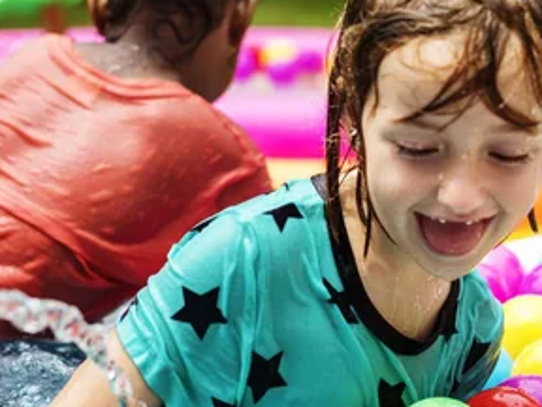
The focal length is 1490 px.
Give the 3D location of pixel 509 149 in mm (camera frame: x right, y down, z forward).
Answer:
(283, -64, 1767)

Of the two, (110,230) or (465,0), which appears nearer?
(465,0)

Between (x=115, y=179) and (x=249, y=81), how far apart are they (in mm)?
3042

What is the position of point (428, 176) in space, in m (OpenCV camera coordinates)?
(0.19, -0.03, 1.76)

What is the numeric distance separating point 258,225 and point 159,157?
33.5 inches

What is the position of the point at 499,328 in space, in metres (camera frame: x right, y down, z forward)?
(0.34, 0.18, 2.19)

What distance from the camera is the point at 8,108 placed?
2.87 metres

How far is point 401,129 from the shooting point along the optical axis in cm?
175

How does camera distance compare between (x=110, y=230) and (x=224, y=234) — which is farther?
(x=110, y=230)

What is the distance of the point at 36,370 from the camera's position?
255 cm

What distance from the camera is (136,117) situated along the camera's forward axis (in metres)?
2.77

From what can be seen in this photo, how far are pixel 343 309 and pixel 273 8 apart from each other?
8.82m

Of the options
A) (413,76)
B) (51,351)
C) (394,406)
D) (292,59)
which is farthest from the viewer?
(292,59)

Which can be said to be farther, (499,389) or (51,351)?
(51,351)

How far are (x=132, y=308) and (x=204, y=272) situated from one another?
0.12m

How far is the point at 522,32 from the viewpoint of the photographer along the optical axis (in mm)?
1749

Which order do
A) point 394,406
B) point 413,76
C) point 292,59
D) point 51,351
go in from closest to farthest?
1. point 413,76
2. point 394,406
3. point 51,351
4. point 292,59

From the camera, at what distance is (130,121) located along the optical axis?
9.08 ft

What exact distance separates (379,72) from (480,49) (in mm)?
128

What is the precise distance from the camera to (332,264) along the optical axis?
1952 millimetres

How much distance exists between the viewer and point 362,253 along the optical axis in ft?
6.41

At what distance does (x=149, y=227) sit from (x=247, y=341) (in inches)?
35.8

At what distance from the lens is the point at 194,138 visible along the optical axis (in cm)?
278
